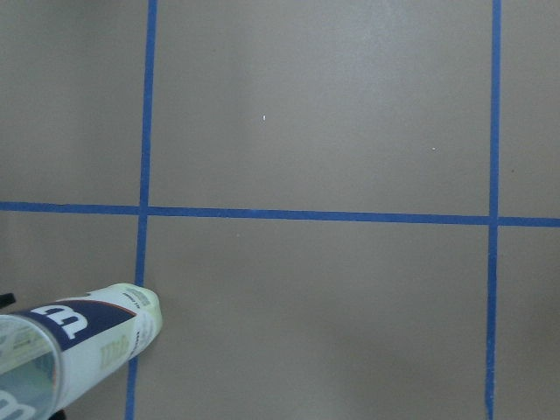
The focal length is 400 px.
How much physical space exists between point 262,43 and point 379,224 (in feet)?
0.807

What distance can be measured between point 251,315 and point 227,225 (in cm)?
10.4

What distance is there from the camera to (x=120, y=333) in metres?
0.335

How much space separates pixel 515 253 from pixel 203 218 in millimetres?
353

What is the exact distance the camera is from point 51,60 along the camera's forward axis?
1.514 ft

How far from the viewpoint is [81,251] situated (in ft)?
1.480

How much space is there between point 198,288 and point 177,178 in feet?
0.410

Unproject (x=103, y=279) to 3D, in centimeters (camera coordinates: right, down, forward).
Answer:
(-19.7, 7.9, 45.0)

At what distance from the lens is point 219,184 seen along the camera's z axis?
17.93 inches

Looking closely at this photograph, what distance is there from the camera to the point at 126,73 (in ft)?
1.513

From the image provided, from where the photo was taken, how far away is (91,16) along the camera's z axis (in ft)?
1.524

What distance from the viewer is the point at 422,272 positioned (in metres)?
0.451

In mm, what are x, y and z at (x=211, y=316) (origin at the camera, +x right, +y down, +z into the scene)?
(-76, 120, 448)

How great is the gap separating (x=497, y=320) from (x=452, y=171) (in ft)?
0.568

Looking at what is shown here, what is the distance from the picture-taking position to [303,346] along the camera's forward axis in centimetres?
44.7

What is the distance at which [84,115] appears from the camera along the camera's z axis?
459 mm

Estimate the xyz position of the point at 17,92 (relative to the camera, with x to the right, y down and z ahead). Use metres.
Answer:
(-0.301, -0.133, 0.460)

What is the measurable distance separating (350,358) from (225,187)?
23.5 cm
